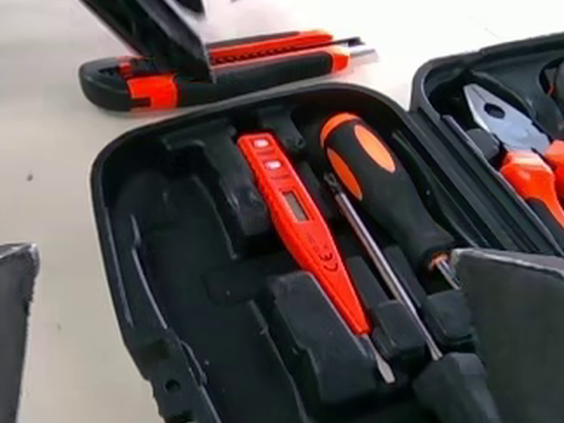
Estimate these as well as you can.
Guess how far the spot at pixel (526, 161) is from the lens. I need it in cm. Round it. ~29cm
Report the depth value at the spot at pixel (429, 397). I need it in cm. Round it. ~22cm
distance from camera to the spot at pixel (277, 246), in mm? ~273mm
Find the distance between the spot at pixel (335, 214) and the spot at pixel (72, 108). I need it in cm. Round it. ~15cm
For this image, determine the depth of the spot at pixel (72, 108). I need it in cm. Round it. ~34cm
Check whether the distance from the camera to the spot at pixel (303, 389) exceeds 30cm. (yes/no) No
